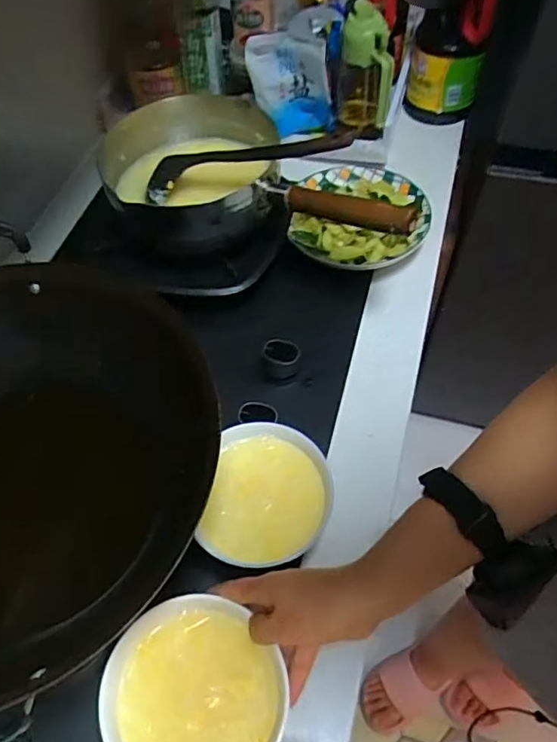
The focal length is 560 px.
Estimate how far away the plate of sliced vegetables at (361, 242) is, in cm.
77.6
